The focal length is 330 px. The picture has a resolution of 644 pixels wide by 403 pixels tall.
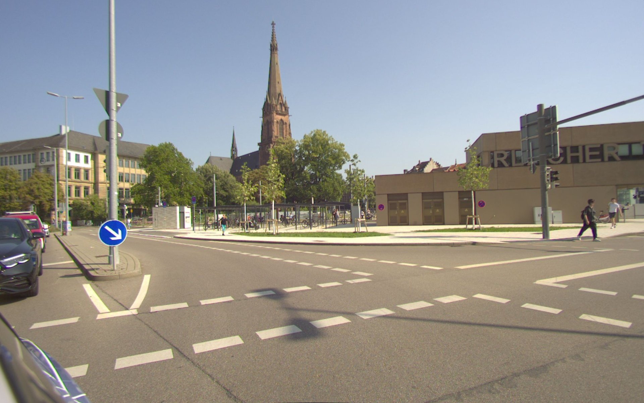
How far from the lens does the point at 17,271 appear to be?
590 cm

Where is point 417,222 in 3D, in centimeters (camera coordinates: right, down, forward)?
(885, 186, 2944)

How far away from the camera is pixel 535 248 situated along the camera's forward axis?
38.3 feet

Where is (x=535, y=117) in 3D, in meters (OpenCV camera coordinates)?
(10.75, -3.97, 16.49)

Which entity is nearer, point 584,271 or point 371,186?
point 584,271

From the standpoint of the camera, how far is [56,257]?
42.3ft

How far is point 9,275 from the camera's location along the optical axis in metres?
5.77

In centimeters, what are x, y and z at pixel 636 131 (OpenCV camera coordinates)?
(2416, -509, 2532)

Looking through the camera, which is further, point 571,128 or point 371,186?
point 571,128

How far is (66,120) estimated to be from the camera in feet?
98.9

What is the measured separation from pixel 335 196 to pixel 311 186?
605 centimetres

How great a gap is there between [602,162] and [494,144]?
774 cm

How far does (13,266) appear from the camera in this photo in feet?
19.0

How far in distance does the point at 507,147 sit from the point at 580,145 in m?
5.11

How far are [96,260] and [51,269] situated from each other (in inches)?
42.4

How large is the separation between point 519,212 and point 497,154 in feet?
16.2

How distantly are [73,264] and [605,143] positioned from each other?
112 ft

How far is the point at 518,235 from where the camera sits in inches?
666

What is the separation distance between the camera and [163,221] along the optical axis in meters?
37.6

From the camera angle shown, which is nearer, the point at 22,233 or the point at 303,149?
the point at 22,233

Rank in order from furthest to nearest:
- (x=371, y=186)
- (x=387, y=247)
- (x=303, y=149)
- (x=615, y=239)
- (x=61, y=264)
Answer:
(x=303, y=149) > (x=371, y=186) > (x=615, y=239) > (x=387, y=247) > (x=61, y=264)

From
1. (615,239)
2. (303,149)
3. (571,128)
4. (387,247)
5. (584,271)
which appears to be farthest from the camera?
(303,149)

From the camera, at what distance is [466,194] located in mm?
28757
